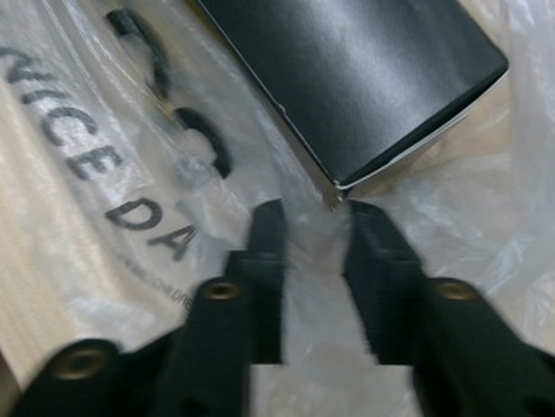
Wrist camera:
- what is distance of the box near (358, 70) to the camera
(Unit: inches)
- Somewhere near 3.5 in.
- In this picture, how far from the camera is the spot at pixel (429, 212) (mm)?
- Approximately 124 mm.
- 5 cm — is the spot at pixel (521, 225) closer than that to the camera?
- No
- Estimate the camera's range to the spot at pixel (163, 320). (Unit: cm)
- About 11.6 cm from the camera.
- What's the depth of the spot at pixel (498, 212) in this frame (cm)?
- About 12.2 cm.
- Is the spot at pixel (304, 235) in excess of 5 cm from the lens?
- Yes
